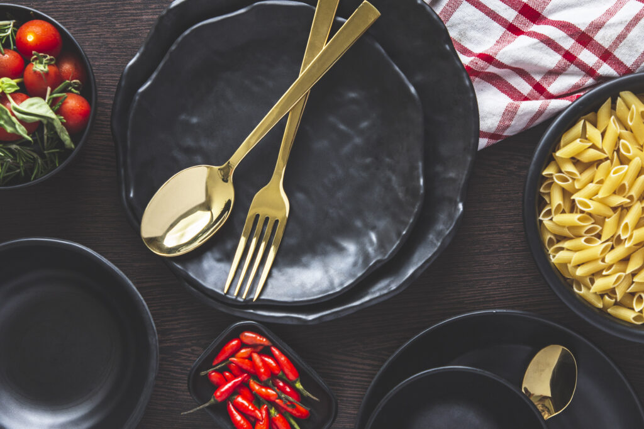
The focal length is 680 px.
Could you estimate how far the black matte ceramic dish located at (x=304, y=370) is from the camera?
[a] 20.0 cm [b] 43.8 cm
b
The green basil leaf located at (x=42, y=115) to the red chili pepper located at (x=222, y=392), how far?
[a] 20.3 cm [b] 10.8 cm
a
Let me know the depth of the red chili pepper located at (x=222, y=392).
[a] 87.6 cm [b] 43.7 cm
b
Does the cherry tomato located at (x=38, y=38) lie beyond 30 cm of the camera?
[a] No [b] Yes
b
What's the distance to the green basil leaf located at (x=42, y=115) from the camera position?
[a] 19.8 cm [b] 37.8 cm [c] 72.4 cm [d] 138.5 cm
b
